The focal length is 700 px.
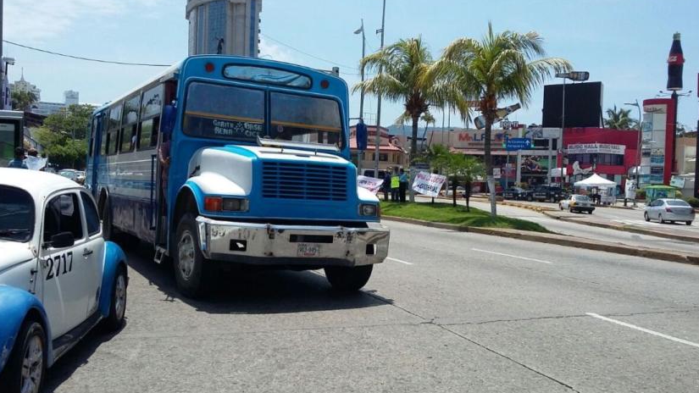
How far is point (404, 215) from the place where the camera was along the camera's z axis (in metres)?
27.5

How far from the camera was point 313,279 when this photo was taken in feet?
34.7

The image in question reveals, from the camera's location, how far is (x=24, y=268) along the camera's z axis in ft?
15.2

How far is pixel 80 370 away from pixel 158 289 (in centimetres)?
375

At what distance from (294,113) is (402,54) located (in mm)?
25090

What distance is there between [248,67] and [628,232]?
23.5 m

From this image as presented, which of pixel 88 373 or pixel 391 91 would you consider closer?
pixel 88 373

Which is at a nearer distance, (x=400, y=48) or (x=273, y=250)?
(x=273, y=250)

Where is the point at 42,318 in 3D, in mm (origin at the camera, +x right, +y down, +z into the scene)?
(-1987, 788, 4576)

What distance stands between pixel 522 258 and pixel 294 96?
23.0 feet

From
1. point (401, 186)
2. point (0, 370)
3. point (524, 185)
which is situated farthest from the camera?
point (524, 185)

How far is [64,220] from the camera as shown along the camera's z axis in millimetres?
5672

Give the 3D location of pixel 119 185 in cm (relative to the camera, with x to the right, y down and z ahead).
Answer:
(-403, -20, 1235)

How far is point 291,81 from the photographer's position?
9.51 m

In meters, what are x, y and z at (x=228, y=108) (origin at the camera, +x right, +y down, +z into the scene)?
(-1.58, -1.14, 9.13)

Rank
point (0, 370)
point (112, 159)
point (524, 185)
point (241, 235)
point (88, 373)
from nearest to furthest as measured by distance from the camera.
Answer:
point (0, 370)
point (88, 373)
point (241, 235)
point (112, 159)
point (524, 185)

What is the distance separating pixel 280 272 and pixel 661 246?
14.4 m

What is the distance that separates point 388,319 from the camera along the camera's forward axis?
7641 millimetres

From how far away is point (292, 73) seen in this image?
31.3 feet

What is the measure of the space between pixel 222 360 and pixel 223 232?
202cm

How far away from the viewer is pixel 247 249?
773 cm

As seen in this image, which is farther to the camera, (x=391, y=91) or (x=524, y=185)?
(x=524, y=185)

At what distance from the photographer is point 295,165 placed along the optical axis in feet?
26.8
